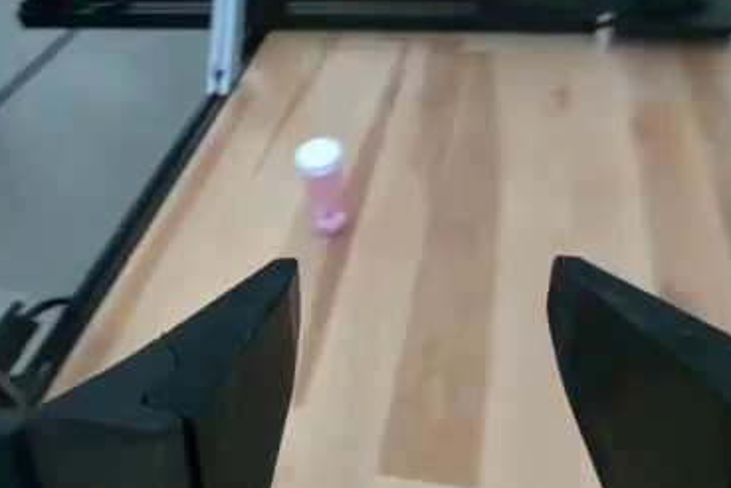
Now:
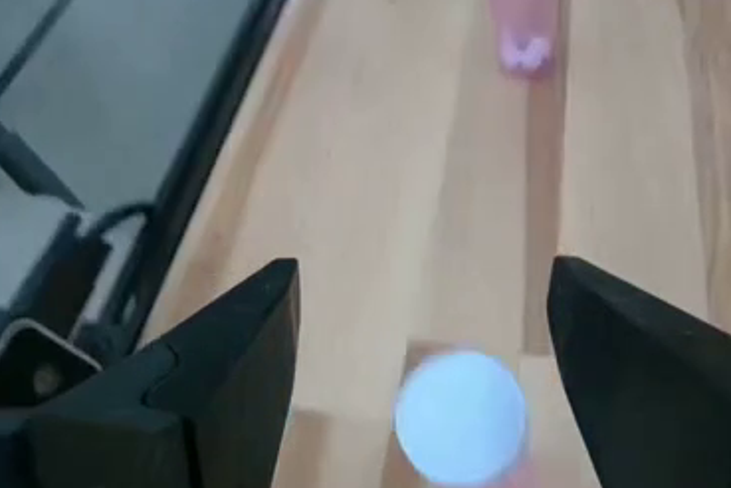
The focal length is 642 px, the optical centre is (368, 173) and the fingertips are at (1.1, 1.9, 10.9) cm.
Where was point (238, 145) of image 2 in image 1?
[138, 262]
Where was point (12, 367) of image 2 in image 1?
out of view
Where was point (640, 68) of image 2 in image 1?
[397, 237]
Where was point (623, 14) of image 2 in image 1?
[396, 201]
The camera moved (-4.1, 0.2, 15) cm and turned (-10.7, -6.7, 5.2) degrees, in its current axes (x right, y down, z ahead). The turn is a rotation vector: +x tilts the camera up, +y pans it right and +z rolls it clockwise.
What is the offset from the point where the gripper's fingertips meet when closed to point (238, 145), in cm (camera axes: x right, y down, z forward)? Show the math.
Match in image 1: (138, 262)
Lens distortion: small, but there's too little parallax to triangulate reliably
Depth ≈ 28.2 cm
Right of the camera = (x − centre x) × depth / focal length = (238 − 368) × 28.2 / 642 = -5.7 cm
Down from the camera = (y − centre y) × depth / focal length = (145 − 173) × 28.2 / 642 = -1.2 cm
Offset = (right, down, depth) − fingertips = (-5.7, -1.2, 28.2) − (1.1, 1.9, 10.9) = (-6.8, -3.1, 17.3) cm
Would the fingertips close on that exact spot? no
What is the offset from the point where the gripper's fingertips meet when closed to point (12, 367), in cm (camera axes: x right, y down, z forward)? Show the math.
Match in image 1: out of view, so can't triangulate
Depth ≈ 17.8 cm
Right of the camera ≈ -10.0 cm
Down from the camera ≈ 5.5 cm
Offset = (right, down, depth) − fingertips = (-10.0, 5.5, 17.8) − (1.1, 1.9, 10.9) = (-11.1, 3.6, 6.9) cm
Would the fingertips close on that exact spot? no
